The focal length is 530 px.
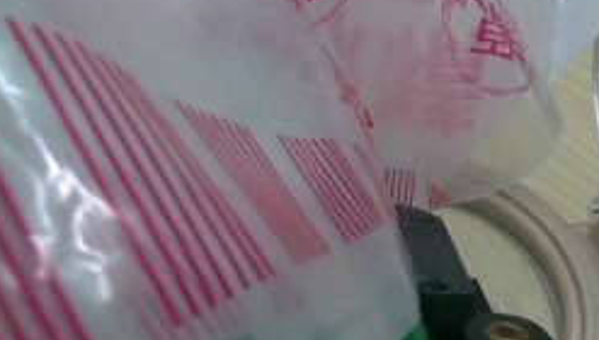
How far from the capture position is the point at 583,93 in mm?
272

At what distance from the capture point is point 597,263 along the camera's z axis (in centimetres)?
9.4

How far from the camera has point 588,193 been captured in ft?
0.76

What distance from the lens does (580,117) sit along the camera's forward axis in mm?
261
